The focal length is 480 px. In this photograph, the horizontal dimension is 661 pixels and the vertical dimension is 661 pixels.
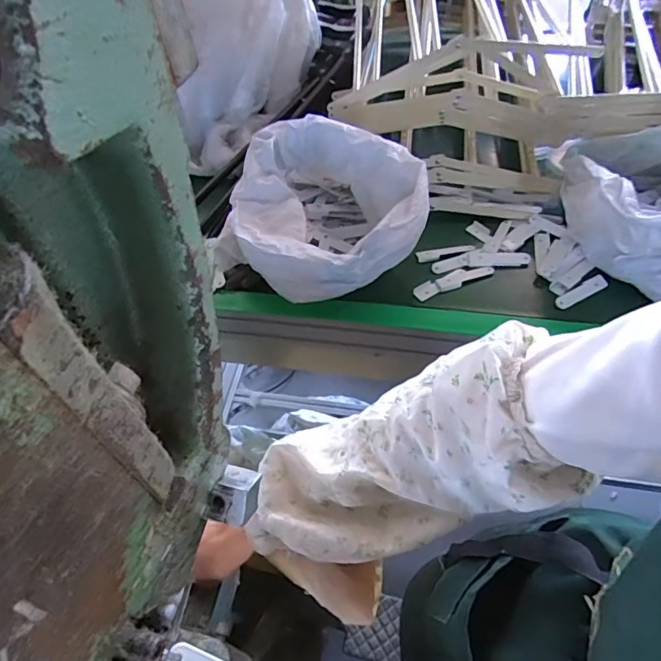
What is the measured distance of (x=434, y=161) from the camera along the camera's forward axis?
832 mm

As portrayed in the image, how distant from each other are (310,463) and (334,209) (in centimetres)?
52.2

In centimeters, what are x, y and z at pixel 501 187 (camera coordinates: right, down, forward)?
(30.9, -26.0, 86.5)

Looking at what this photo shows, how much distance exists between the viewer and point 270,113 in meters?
1.045

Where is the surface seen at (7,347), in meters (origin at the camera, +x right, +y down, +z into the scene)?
(-0.064, 0.003, 0.095)

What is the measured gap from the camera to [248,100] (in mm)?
972

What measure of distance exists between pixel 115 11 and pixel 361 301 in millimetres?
644

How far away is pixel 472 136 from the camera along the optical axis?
90.0cm

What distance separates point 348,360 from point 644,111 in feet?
2.008

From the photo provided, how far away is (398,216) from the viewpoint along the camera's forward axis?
0.681 meters

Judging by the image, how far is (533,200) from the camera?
852mm

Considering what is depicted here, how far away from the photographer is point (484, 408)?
31.6 centimetres

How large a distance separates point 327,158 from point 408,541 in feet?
1.962

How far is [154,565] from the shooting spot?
0.549ft

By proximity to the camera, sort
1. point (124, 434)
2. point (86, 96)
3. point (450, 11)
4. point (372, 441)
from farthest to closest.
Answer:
1. point (450, 11)
2. point (372, 441)
3. point (124, 434)
4. point (86, 96)

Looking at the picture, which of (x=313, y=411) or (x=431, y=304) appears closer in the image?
(x=431, y=304)

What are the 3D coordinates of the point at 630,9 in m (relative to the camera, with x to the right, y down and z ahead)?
(0.697, -0.744, 1.101)

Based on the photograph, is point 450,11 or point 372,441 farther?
point 450,11

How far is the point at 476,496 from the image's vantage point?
35.1cm

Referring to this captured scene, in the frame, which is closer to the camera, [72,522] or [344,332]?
[72,522]

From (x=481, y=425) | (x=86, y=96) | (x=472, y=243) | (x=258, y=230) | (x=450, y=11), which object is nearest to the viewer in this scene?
(x=86, y=96)

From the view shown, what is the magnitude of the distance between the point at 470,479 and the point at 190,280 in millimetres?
263

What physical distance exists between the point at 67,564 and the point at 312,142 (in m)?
0.748
